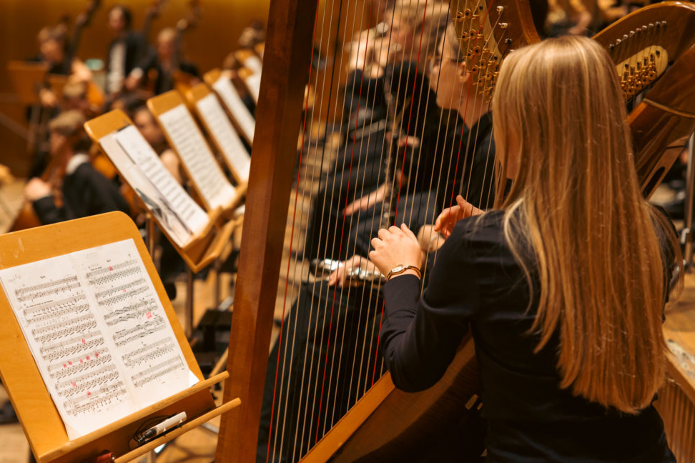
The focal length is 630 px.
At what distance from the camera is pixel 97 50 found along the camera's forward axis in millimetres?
8385

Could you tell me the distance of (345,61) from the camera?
553 cm

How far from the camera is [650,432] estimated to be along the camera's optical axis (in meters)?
1.02

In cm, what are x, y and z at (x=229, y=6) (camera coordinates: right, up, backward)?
(-159, 302, -850)

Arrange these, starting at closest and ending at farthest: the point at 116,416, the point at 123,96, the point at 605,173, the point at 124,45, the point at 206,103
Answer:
the point at 605,173 → the point at 116,416 → the point at 206,103 → the point at 123,96 → the point at 124,45

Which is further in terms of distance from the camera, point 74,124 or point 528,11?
point 74,124

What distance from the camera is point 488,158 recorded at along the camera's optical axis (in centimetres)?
155

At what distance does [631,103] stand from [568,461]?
821mm

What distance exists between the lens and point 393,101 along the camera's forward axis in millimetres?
3012

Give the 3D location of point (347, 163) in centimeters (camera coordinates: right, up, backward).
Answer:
(0, 29, -275)

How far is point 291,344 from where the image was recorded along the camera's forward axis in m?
2.18

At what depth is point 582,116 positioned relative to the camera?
36.5 inches

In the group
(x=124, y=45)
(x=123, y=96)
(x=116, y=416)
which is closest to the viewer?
(x=116, y=416)

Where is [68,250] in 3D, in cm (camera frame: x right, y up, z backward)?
(-50, -3, -114)

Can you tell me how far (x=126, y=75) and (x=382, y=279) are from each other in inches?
235

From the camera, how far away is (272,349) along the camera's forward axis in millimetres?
2485

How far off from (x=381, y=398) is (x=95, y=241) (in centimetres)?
63

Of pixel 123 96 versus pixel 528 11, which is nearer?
pixel 528 11

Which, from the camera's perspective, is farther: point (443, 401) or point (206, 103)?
point (206, 103)

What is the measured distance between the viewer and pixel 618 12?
3708 mm

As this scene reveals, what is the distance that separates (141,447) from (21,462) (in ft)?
4.55

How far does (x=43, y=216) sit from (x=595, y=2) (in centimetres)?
277

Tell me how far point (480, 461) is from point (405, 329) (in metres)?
0.35
